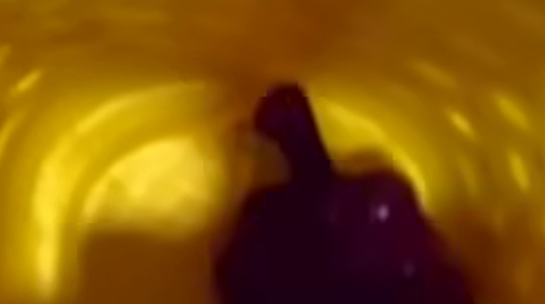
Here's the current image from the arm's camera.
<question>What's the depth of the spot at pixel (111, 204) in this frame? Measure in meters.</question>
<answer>0.210 meters</answer>
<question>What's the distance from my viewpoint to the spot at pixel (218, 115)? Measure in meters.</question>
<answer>0.211 meters</answer>
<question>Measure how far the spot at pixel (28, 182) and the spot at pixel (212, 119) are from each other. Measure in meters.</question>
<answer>0.053 meters</answer>
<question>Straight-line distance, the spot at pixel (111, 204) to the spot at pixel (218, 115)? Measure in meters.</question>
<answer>0.038 meters</answer>
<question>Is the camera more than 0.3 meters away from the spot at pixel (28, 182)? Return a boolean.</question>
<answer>False</answer>
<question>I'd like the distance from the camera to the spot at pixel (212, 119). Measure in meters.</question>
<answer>0.211 meters</answer>
